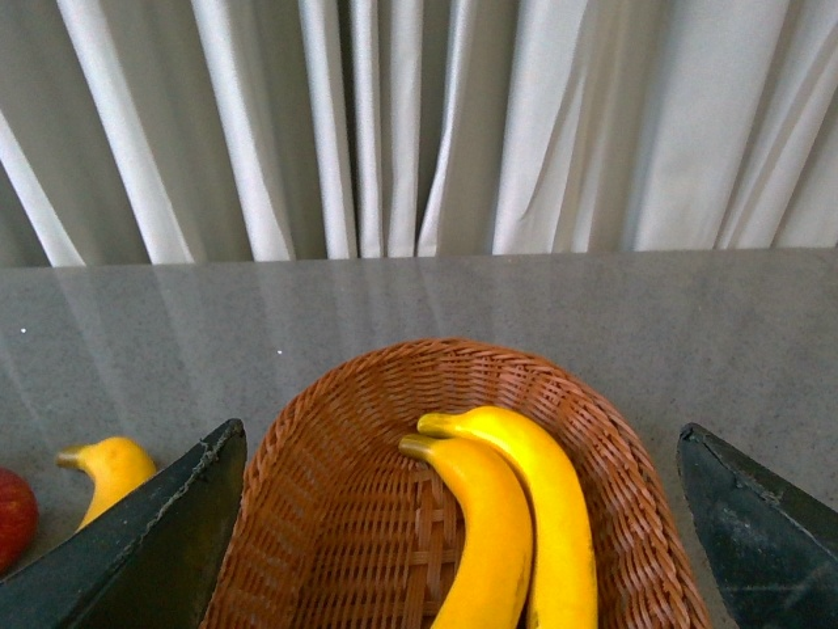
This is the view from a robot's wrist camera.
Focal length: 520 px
Operator: In the camera's view, would moving the gripper a little to the left bring it sideways nearer to the large banana at pixel (563, 590)? Format: JSON
Robot: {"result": "no"}
Operator: Suppose the large banana at pixel (563, 590) gets nudged to the left in the picture; would it end up more centred? Format: JSON
Robot: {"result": "yes"}
